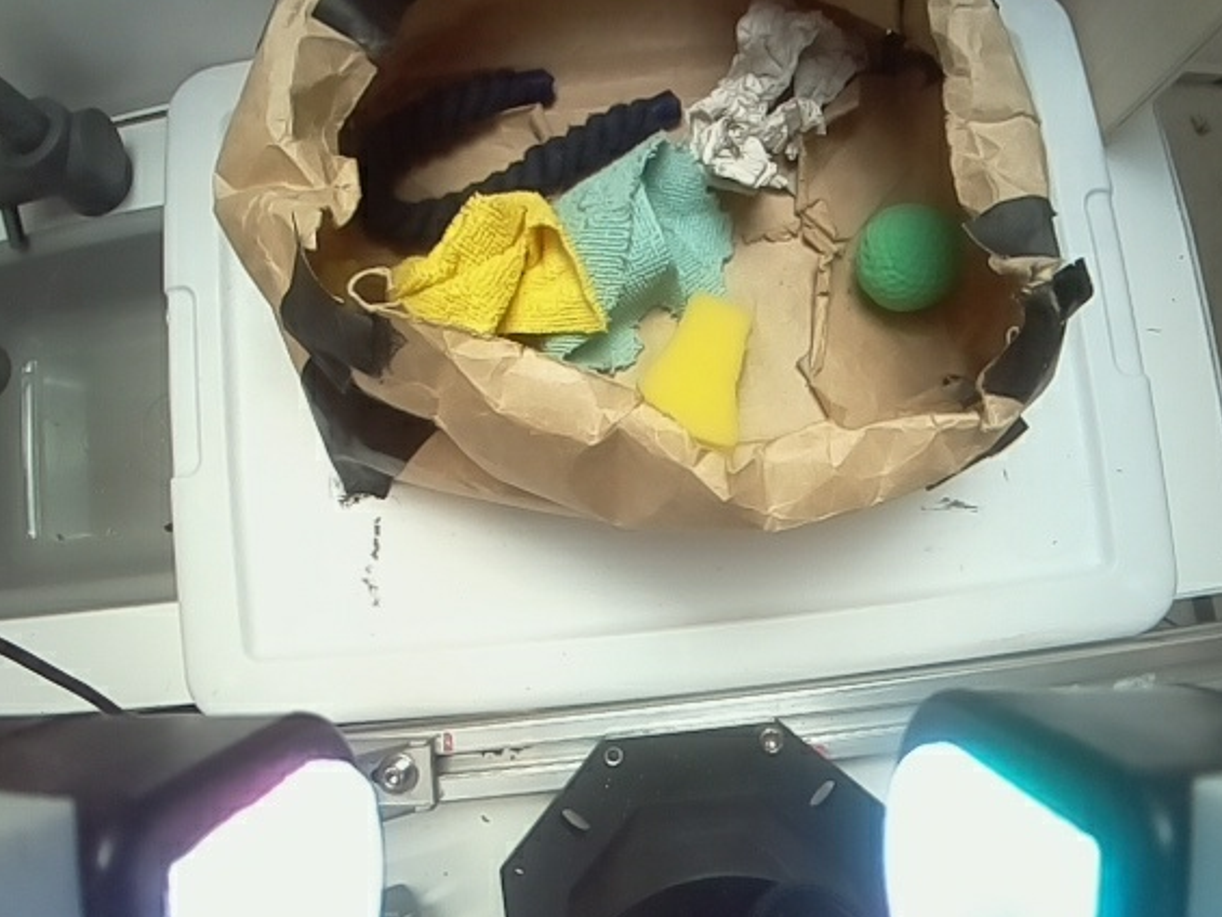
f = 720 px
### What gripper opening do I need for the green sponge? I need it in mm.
39 millimeters

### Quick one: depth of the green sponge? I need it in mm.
259 millimeters

